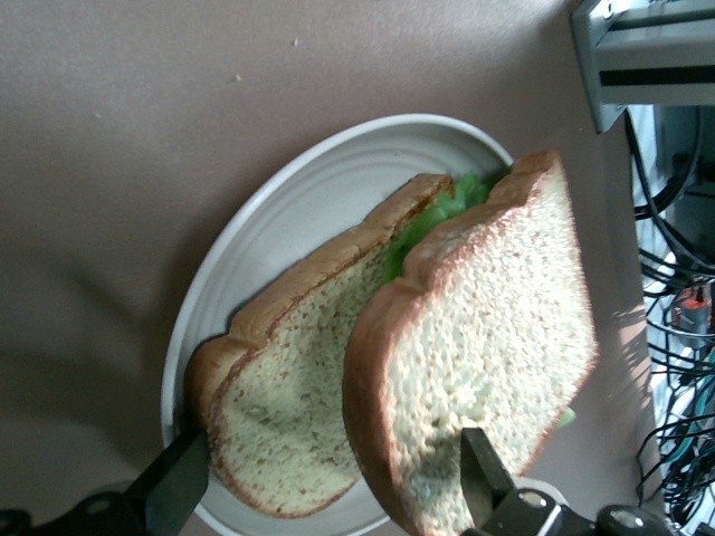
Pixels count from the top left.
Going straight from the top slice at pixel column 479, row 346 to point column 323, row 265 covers 6.7 cm.
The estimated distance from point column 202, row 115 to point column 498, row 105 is 15.3 cm.
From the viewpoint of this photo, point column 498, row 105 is 22.3 cm away.
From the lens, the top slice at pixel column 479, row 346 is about 16.6 cm away.
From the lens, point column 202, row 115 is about 13.9 cm away.
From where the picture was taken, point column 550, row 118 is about 25.3 cm away.
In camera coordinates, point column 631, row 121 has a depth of 31.1 cm.
